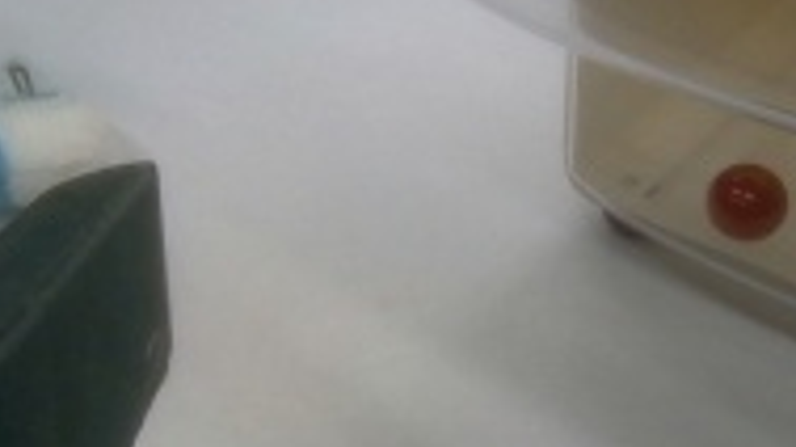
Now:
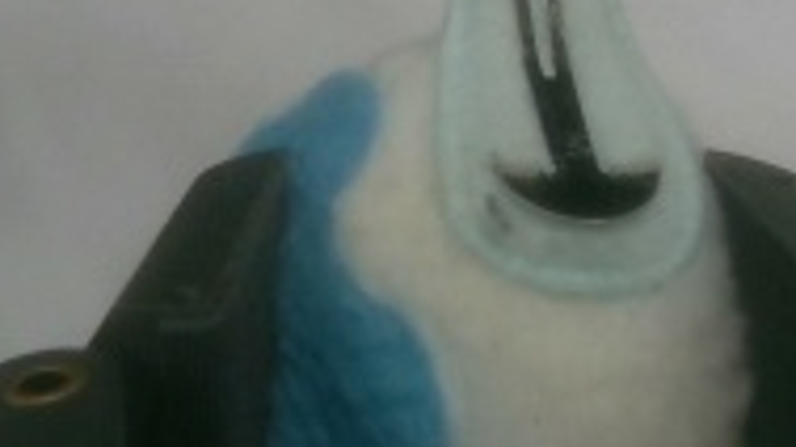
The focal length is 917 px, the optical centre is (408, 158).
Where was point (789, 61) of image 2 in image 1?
[321, 21]
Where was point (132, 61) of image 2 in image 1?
out of view
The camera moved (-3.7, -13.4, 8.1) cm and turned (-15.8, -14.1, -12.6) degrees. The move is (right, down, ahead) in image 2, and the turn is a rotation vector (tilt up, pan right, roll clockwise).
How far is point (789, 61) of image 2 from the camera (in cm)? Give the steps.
Match in image 1: (321, 21)
Lens distortion: small
With the camera's turn undone = (321, 21) rotated by (15.8, 14.1, 12.6) degrees = (615, -250)
Parallax in y = -250 - 61 = -311 px
Pixels from centre = -250 - 158 = -408 px
Depth = (focal length · move down - pixels from centre · move ahead) / parallax = (917 · (-13.4) - (-408) · 8.1) / (-311) = (-12287.8 - (-3304.8)) / (-311) = -8983 / (-311) = 28.9 cm
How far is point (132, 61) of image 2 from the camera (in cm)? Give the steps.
Match in image 1: out of view, so can't triangulate
Depth by eye ≈ 31.0 cm
